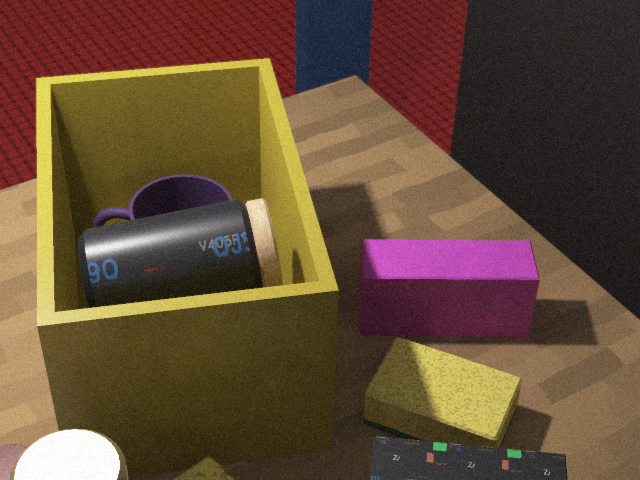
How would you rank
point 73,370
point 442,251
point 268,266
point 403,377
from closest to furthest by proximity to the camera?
point 73,370, point 268,266, point 403,377, point 442,251

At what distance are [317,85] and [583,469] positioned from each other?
4.954 feet

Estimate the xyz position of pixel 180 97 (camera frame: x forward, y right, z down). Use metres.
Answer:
(0.973, -0.122, -0.124)

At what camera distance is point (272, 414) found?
82.6 centimetres

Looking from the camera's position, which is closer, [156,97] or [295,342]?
[295,342]

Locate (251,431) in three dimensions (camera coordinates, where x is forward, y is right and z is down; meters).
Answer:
(0.834, -0.051, 0.143)

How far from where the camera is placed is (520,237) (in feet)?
3.486

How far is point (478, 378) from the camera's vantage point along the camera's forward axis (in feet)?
2.870

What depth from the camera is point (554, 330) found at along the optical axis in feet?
3.180

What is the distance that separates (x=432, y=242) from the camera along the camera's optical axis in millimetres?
948

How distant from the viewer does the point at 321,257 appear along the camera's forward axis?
78.0 centimetres

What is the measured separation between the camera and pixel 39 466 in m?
0.713

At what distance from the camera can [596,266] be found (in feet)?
4.194

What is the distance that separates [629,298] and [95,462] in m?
0.726

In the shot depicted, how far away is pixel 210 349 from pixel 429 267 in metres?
0.233

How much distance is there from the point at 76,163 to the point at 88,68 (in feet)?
6.510

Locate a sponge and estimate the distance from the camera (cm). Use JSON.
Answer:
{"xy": [440, 397], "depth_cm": 85.9}

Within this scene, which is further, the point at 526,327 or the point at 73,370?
the point at 526,327
